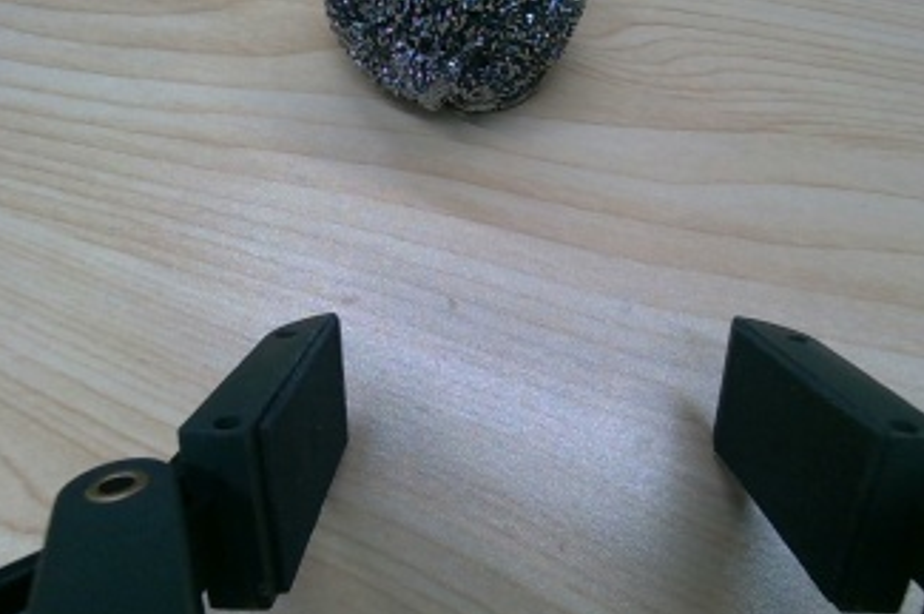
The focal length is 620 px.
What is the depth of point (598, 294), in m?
0.120
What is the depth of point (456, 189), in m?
0.132
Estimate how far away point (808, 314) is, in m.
0.118
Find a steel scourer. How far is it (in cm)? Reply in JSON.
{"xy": [459, 44], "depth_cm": 12.0}
